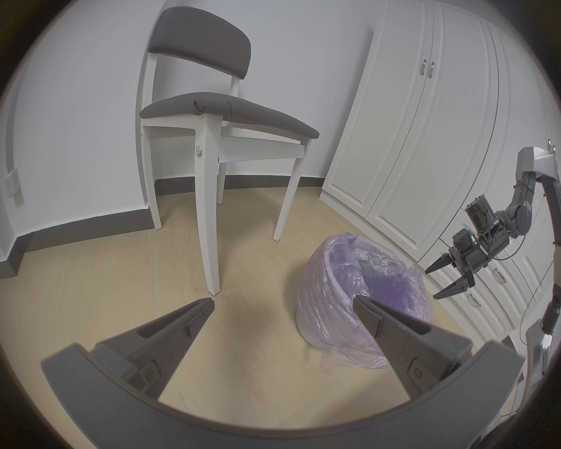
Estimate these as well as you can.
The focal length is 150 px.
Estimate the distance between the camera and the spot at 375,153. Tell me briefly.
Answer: Depth: 72.7 cm.
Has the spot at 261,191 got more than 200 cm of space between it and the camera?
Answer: No
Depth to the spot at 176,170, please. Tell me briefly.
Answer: Depth: 66.1 cm.
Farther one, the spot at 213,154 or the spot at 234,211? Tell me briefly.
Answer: The spot at 234,211, I'd say.
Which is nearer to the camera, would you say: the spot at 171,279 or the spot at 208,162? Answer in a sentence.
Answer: The nearer one is the spot at 208,162.
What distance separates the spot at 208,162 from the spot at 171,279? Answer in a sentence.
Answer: It's about 37.9 cm.
